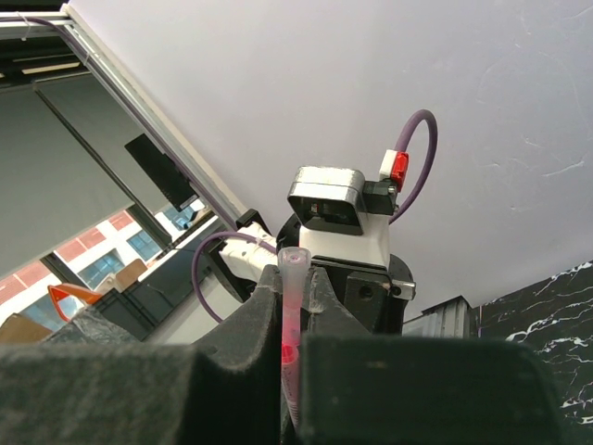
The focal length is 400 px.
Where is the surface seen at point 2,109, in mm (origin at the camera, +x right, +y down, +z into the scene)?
(-1985, -760, 2814)

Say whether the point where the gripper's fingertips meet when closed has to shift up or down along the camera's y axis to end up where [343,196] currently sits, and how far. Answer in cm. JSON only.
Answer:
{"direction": "up", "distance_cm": 3.4}

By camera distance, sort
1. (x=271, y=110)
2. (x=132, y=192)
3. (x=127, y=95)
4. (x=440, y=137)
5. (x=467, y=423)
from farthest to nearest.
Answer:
(x=132, y=192), (x=127, y=95), (x=271, y=110), (x=440, y=137), (x=467, y=423)

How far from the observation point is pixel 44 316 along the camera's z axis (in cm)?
244.6

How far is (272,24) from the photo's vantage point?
0.68 m

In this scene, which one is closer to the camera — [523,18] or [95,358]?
[95,358]

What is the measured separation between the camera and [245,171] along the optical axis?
2.738 ft

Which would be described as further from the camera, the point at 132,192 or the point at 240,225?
the point at 132,192

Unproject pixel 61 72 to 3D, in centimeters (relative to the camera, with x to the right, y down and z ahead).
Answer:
(-181.5, -115.8, 320.3)

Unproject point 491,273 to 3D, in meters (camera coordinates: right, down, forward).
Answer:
(0.359, 0.093, 0.717)

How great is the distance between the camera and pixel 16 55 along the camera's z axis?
2.88 metres

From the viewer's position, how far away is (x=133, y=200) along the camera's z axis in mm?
3134

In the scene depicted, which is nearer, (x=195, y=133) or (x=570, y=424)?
(x=570, y=424)

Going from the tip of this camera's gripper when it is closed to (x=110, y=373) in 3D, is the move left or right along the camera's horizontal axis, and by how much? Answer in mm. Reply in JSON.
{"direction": "left", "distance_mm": 16}

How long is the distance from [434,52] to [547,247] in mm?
376

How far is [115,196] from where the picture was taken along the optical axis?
3.06 m

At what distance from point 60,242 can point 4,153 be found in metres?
0.69

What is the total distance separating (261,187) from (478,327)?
0.49 meters

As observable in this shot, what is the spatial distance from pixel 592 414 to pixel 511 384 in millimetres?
530

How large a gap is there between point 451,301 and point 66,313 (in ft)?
7.96

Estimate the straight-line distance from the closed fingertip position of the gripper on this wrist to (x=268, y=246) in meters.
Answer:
0.34

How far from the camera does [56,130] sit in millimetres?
2996

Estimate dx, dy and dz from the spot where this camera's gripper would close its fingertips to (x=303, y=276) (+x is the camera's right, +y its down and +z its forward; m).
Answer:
(0.002, -0.002, -0.022)

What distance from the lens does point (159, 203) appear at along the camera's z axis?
10.721 feet

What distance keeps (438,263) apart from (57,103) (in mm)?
3246

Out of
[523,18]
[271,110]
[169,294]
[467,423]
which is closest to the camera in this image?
[467,423]

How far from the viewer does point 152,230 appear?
3.13 metres
